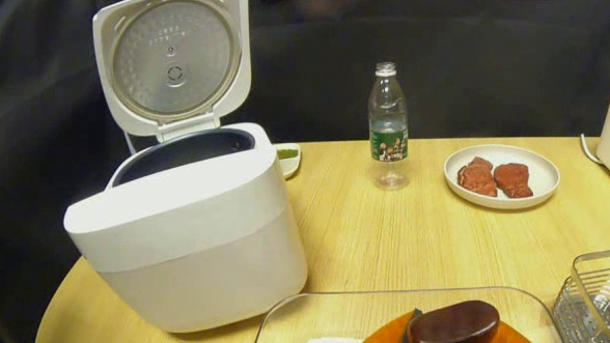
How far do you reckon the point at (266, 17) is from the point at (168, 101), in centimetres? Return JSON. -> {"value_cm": 38.7}
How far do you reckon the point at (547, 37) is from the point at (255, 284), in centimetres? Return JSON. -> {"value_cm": 75.9}
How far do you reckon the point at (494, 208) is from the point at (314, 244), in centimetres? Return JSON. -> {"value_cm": 27.2}
